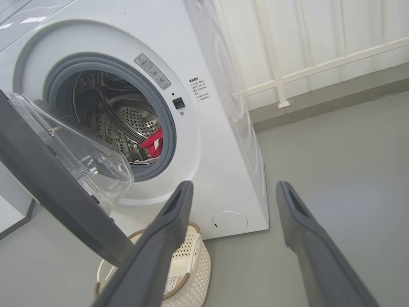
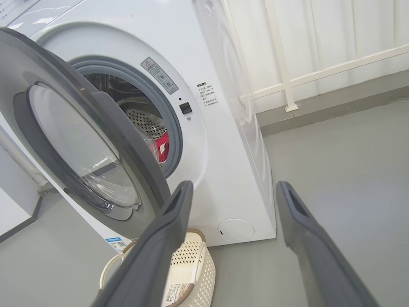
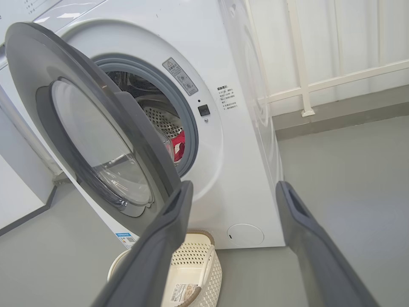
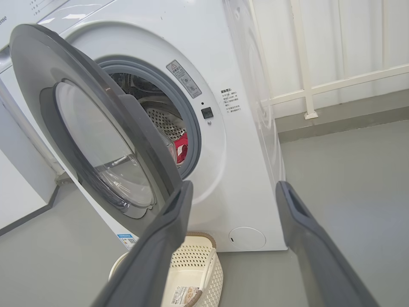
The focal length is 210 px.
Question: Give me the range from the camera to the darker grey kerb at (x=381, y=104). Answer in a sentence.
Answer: From where the picture was taken, the darker grey kerb at (x=381, y=104) is about 941 millimetres away.

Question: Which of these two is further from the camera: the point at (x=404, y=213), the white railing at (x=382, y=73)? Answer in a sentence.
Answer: Of the point at (x=404, y=213) and the white railing at (x=382, y=73), the one farther from the camera is the white railing at (x=382, y=73).

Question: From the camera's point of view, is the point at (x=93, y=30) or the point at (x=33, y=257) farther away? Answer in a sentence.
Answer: Depth comparison of the point at (x=33, y=257) and the point at (x=93, y=30): the farther is the point at (x=33, y=257).

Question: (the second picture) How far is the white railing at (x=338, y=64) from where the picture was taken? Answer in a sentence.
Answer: Relative to the camera, the white railing at (x=338, y=64) sits at a depth of 984 millimetres.

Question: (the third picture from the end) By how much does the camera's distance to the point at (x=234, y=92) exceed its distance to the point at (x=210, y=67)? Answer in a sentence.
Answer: How much farther the point at (x=234, y=92) is than the point at (x=210, y=67) from the camera: 103 millimetres.

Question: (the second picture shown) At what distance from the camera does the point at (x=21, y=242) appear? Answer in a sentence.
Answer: The photo places the point at (x=21, y=242) at a depth of 1273 millimetres.

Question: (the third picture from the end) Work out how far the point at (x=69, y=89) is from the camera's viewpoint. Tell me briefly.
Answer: The camera depth at the point at (x=69, y=89) is 250 millimetres.

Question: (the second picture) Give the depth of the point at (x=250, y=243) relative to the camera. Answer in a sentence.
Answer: The camera is separated from the point at (x=250, y=243) by 600 millimetres.

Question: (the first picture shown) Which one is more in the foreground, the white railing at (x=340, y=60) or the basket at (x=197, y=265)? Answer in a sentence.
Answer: Checking the white railing at (x=340, y=60) against the basket at (x=197, y=265), the one with less depth is the basket.

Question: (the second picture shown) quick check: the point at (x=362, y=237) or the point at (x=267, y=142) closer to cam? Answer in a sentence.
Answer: Measured from the camera, the closer of the point at (x=362, y=237) and the point at (x=267, y=142) is the point at (x=362, y=237).

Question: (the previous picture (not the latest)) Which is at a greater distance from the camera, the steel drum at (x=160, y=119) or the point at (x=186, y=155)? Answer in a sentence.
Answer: Between the steel drum at (x=160, y=119) and the point at (x=186, y=155), the object deeper in the scene is the steel drum at (x=160, y=119).

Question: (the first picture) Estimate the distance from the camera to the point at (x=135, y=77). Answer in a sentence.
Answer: Along the camera's viewing axis, the point at (x=135, y=77) is 438 millimetres out.

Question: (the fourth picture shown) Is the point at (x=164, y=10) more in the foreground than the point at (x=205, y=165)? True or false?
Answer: true

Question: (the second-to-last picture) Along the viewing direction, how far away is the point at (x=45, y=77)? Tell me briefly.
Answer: The point at (x=45, y=77) is at a depth of 417 millimetres.

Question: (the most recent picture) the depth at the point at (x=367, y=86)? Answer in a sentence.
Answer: The z-distance from the camera to the point at (x=367, y=86) is 983 millimetres.

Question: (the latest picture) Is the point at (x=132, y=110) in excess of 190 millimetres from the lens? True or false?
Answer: true

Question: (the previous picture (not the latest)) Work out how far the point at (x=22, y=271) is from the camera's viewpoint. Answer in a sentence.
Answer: The estimated depth of the point at (x=22, y=271) from the camera is 970 millimetres.

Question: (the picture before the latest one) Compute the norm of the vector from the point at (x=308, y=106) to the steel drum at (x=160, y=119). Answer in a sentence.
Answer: The straight-line distance between the point at (x=308, y=106) and the steel drum at (x=160, y=119) is 756 millimetres.

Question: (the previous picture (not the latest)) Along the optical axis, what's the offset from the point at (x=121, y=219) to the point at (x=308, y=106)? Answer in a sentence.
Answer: The additional distance from the camera to the point at (x=308, y=106), beyond the point at (x=121, y=219), is 487 millimetres.

